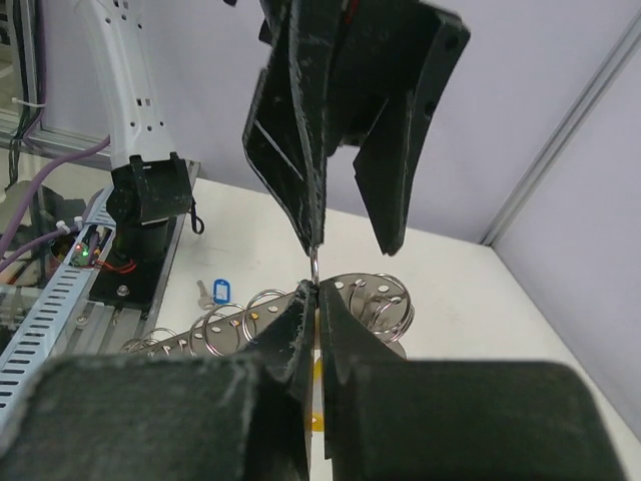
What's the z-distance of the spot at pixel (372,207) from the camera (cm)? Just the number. 22.6
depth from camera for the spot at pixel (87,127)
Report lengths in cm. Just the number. 72.0
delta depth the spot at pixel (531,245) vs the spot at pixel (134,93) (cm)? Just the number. 44.1
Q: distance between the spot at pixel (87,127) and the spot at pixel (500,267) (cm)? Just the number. 90.2
